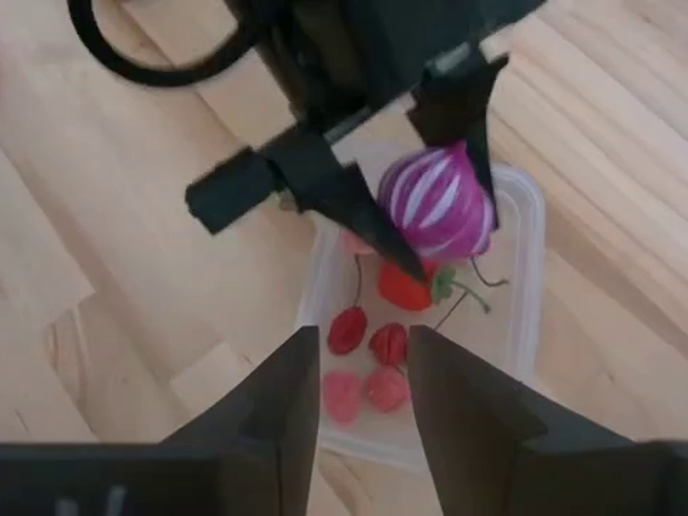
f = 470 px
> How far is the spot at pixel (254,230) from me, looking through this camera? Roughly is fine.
32 centimetres.
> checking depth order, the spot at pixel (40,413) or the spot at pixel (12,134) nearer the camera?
The spot at pixel (40,413).
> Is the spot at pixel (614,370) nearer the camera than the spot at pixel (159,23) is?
Yes.
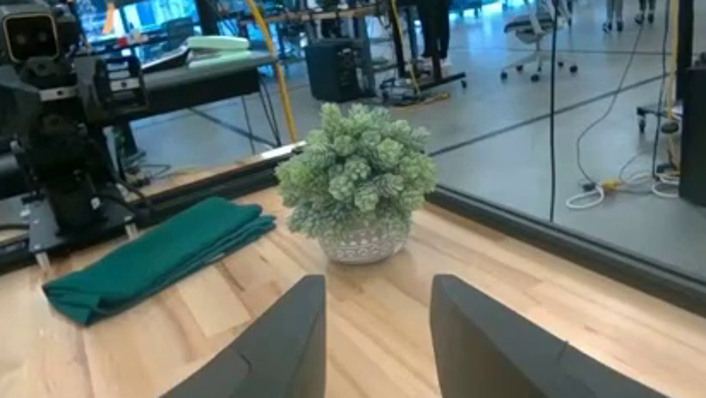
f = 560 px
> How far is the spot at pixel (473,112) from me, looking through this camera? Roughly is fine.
415 centimetres.
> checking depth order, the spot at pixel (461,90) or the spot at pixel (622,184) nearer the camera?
The spot at pixel (622,184).
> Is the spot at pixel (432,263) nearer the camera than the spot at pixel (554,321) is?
No.
